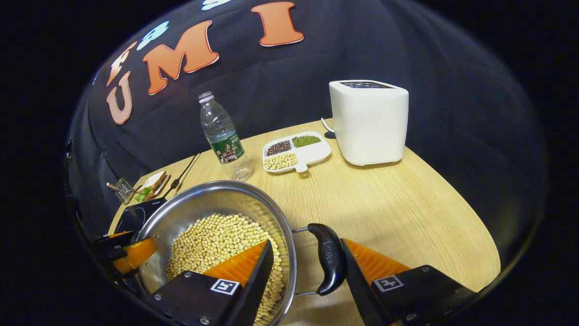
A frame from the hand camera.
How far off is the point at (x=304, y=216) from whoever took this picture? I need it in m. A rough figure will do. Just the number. 0.23
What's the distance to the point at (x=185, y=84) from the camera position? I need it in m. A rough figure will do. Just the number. 0.46
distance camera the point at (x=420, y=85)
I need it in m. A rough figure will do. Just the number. 0.43
